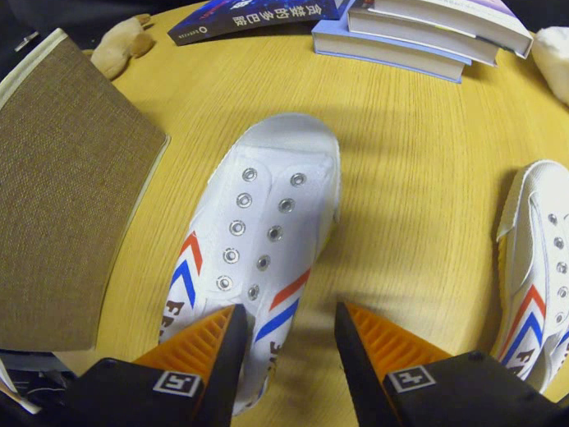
Tell me the distance between the dark blue book at (263, 5) and the white canvas shoe at (259, 224). No need to be exact. -> Looks like 30 centimetres.
Tell me the distance between the wooden table at (415, 224) and the surface at (170, 154). No need to be exact. -> Looks like 23 centimetres.
Tell me the distance between the small tan plush toy at (122, 45) and the surface at (266, 249). No need to be exact. -> Looks like 50 centimetres.
Tell me the distance between the surface at (519, 202) and the surface at (234, 287). No need to be exact. -> Looks like 19 centimetres.
